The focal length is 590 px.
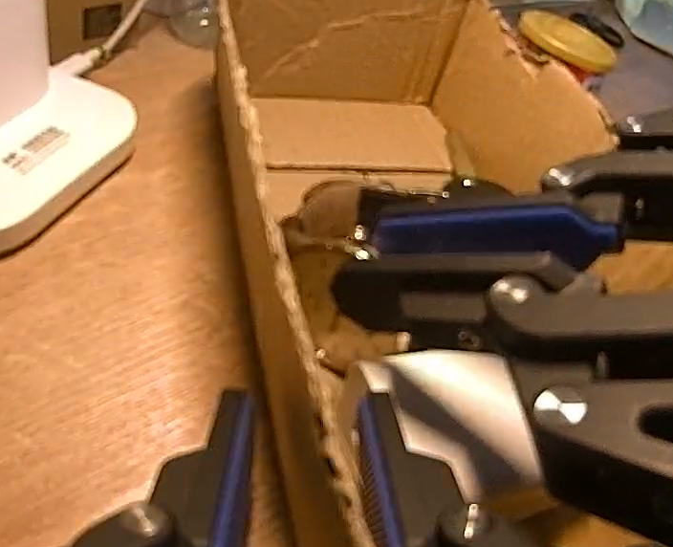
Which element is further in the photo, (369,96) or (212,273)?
(369,96)

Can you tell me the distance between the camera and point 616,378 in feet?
0.264

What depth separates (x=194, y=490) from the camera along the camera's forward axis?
0.286 ft

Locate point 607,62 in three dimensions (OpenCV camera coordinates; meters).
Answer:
(0.141, -0.107, 0.266)

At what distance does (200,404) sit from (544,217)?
0.101 metres

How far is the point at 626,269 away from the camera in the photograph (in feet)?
0.564

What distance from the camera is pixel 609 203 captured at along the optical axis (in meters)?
0.114

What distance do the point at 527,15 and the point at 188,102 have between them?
18.2 cm

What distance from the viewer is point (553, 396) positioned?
0.077 m

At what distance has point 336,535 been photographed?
88 millimetres

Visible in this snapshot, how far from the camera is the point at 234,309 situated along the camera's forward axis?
180 mm

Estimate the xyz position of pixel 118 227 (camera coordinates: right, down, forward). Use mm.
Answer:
(-75, -16, 191)

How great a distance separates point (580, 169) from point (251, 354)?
10.5 cm

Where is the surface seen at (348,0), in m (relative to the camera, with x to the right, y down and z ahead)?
(0.007, -0.120, 0.240)

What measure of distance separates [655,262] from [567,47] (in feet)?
0.490

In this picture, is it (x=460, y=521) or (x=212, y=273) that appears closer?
(x=460, y=521)

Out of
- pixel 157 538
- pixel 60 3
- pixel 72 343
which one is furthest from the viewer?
pixel 60 3

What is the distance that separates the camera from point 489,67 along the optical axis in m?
0.243

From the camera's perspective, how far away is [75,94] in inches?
8.59

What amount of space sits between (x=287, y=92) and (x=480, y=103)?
89 mm

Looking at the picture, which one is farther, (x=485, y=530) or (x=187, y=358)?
(x=187, y=358)

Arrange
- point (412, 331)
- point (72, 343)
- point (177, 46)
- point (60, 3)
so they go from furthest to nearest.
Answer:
point (177, 46) > point (60, 3) > point (72, 343) > point (412, 331)

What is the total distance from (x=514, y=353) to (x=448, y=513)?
0.028m
